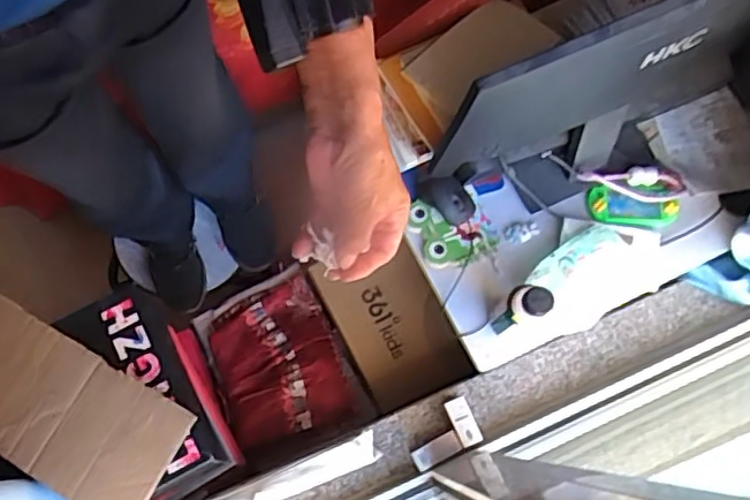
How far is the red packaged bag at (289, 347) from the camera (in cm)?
122.0
